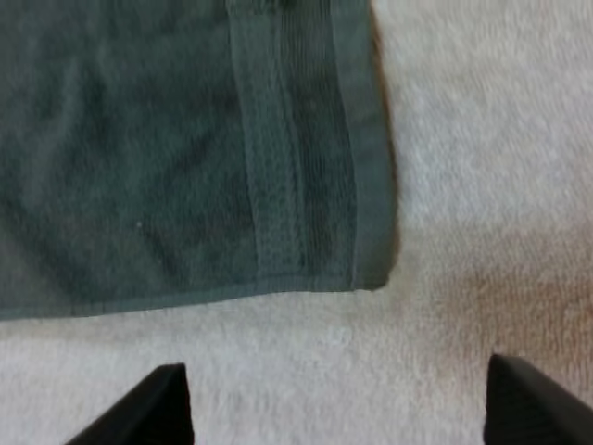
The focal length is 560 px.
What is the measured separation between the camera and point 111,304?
0.303 m

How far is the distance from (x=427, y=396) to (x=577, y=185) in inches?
4.36

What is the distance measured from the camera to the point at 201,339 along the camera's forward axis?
28.9 centimetres

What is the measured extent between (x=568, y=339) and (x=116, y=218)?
222mm

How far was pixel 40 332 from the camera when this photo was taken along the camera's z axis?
1.060ft

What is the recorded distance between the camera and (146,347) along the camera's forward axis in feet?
0.982

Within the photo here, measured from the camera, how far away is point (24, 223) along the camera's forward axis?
1.031 feet

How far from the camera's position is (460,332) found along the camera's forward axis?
250 millimetres

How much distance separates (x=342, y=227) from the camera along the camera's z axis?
26.0cm

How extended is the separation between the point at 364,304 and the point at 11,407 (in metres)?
0.219

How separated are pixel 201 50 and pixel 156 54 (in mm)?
25

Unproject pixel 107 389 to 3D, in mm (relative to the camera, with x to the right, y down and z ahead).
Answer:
(-106, 86, 307)

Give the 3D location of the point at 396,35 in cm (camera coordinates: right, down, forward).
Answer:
(4.2, -8.9, 25.8)

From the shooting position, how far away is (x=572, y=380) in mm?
236

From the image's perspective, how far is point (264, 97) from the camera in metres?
0.272

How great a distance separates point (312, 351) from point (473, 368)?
0.240ft

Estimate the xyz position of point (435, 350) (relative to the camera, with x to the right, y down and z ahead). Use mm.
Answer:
(59, 53, 253)

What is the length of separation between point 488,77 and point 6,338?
0.297m
